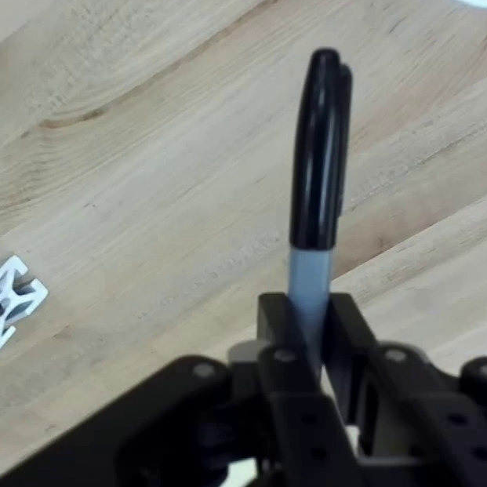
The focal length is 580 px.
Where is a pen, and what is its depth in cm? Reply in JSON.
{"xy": [313, 209], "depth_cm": 15.3}
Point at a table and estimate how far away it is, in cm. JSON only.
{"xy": [170, 187], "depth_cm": 35.0}
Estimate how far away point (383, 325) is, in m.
0.46
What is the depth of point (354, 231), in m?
0.39
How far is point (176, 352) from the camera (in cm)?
43.9
